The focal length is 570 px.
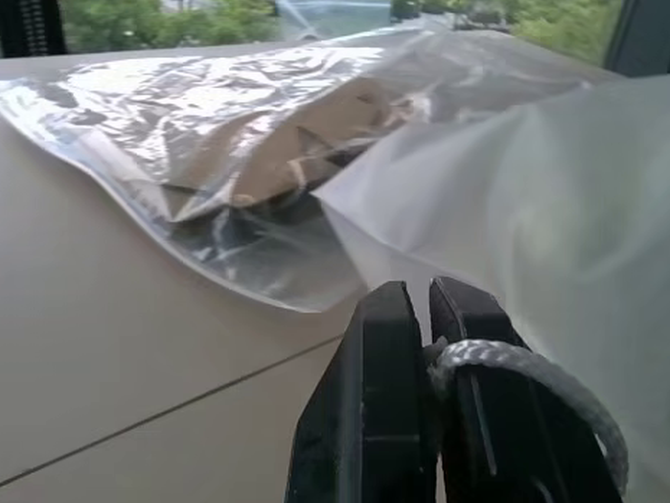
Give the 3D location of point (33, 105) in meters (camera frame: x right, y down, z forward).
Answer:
(-0.163, -0.079, 0.318)

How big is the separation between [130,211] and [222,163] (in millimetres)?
45

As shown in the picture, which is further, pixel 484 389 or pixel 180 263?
pixel 180 263

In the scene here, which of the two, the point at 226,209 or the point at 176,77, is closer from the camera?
the point at 226,209

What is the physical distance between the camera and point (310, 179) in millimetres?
258

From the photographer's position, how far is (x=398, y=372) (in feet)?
0.213

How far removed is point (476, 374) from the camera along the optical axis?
0.065 meters

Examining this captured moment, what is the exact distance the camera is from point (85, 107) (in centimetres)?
32.1

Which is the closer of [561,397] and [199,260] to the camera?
[561,397]

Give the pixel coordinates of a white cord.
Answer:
(541, 379)

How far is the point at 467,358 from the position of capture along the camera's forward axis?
6.7 cm

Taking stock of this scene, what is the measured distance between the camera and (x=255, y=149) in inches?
10.12

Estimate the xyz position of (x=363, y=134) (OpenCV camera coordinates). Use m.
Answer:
(0.015, -0.058, 0.287)

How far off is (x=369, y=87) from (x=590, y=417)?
0.877 feet

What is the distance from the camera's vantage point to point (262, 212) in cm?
24.8

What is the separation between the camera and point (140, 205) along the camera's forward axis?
9.67 inches

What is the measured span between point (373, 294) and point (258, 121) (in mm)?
207

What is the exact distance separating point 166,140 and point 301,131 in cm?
7.0
